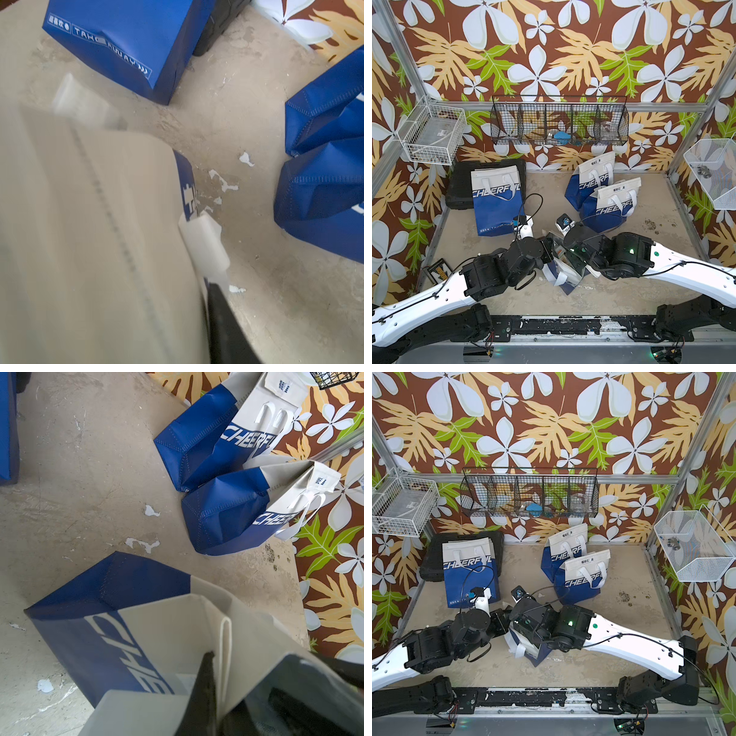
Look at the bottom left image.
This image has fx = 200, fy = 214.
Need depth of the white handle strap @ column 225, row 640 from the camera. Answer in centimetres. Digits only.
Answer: 8.4
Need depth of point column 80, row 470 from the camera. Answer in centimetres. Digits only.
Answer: 35.5
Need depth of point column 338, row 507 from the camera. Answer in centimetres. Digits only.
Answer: 63.1
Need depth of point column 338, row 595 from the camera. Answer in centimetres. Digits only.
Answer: 58.9
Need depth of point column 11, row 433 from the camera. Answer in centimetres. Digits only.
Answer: 21.8
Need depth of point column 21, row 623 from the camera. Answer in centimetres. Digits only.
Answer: 27.3
